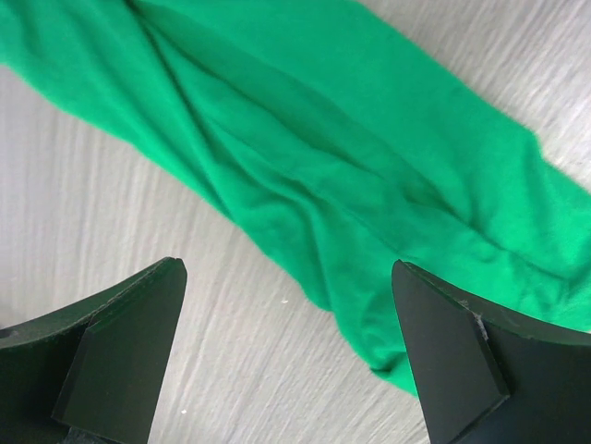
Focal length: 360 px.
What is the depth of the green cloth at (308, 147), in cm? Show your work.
True size ≈ 14.8 cm
Edges: (242, 227), (401, 35)
Apparent size = √((401 − 242)² + (227 − 35)²) = 249 px
Depth = focal length × true size / apparent size = 360 × 14.8 / 249 = 21.4 cm
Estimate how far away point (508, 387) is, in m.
0.072
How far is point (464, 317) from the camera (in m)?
0.089
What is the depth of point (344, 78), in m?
0.203
